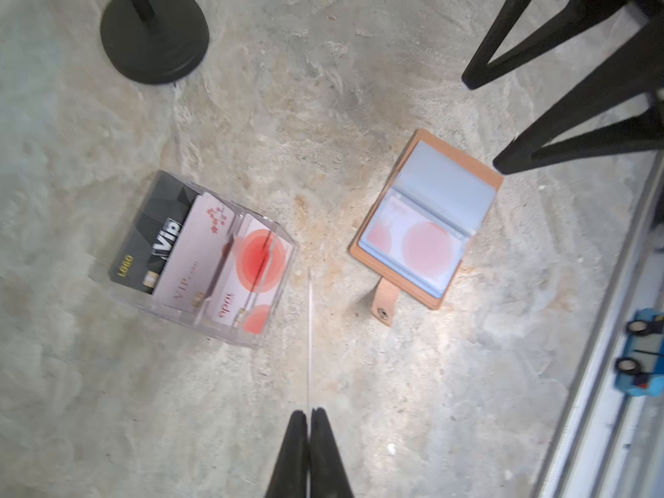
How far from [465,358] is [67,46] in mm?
520

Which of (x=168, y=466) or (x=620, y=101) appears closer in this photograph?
(x=620, y=101)

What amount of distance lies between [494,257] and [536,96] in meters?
0.200

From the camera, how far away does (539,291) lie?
1.009ft

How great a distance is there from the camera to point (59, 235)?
0.246m

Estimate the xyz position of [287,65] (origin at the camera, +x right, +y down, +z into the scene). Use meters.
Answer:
(-0.052, -0.195, 0.322)

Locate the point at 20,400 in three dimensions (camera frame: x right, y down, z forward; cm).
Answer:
(-26.7, 12.1, 21.2)

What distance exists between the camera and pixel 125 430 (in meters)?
0.219

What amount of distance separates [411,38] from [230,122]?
0.240 metres

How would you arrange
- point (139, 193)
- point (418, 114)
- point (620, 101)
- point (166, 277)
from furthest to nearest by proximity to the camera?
1. point (418, 114)
2. point (139, 193)
3. point (166, 277)
4. point (620, 101)

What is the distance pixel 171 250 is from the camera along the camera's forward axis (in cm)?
20.5

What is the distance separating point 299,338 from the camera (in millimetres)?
259

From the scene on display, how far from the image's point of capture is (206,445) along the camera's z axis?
22.7cm

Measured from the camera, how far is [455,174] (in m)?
0.321

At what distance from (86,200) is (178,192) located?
0.130 meters

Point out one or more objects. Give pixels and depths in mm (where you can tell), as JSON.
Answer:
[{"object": "clear box", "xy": [231, 340]}, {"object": "table", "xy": [52, 388], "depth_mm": 217}, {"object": "pale card", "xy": [309, 336], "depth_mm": 261}, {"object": "red-circle card", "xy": [255, 258], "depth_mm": 237}, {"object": "pink card", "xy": [195, 254], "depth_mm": 211}, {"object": "Vip card", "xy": [156, 224], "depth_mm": 203}]

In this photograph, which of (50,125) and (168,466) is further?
(50,125)

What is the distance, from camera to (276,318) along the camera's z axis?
10.24 inches
